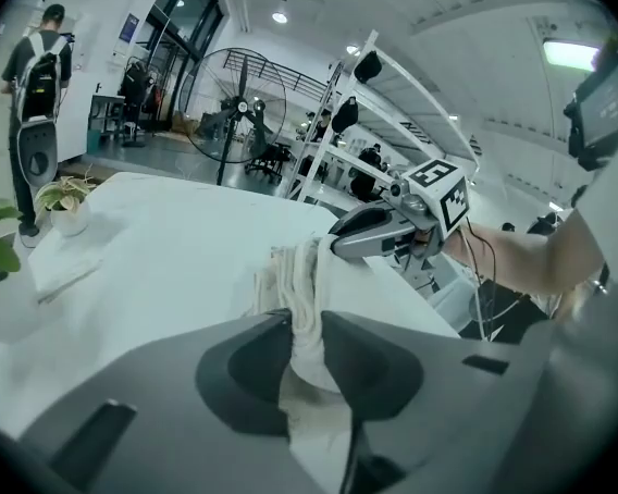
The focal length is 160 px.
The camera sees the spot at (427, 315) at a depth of 0.31 meters.
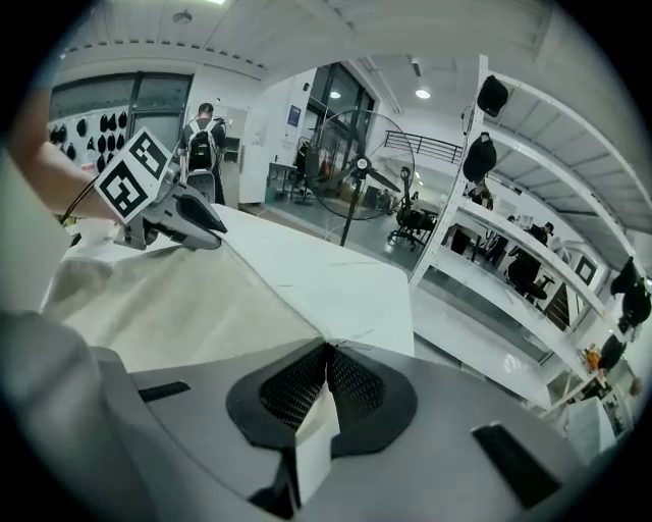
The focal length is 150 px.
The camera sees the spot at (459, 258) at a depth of 1.00 meters.
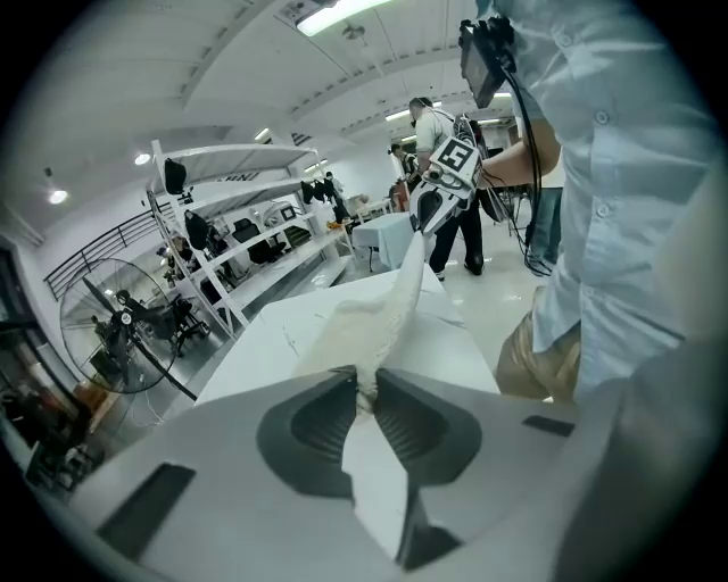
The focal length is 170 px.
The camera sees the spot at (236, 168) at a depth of 1.43 meters.
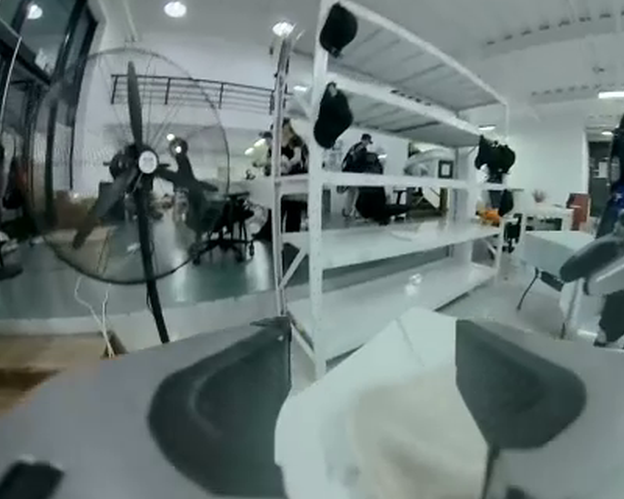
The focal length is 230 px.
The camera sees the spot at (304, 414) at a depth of 0.24 meters.
